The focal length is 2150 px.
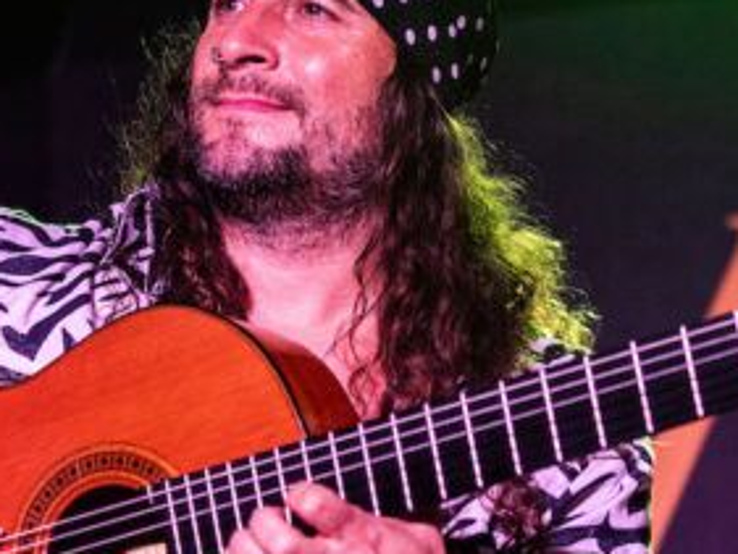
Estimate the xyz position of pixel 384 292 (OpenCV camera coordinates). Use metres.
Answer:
(0.02, 0.02, 2.82)

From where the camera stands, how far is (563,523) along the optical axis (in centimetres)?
261

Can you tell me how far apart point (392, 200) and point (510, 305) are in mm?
218

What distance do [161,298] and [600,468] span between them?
0.59 m

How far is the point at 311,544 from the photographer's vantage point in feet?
6.67

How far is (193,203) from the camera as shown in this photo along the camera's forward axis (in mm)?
2852

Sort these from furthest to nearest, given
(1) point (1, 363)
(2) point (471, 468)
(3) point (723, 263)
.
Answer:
1. (3) point (723, 263)
2. (1) point (1, 363)
3. (2) point (471, 468)

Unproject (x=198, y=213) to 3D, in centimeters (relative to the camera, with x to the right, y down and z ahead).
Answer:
(-23, -8, 284)

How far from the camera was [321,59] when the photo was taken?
2.82 metres

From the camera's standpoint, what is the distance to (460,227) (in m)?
2.90

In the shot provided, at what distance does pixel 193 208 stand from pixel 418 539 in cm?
89

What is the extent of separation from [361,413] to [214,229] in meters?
0.33

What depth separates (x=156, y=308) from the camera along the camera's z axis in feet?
7.85

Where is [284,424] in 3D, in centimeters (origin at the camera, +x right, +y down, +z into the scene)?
(-9, 15, 228)

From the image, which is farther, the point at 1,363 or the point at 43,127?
the point at 43,127

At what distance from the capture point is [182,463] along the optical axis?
231 cm

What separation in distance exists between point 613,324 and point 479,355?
1.74 m

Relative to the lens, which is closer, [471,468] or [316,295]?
[471,468]

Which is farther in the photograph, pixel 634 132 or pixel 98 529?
pixel 634 132

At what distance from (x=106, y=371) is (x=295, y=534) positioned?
17.6 inches

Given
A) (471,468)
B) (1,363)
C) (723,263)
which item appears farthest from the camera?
(723,263)

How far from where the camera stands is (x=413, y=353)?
276 centimetres

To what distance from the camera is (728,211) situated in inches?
177
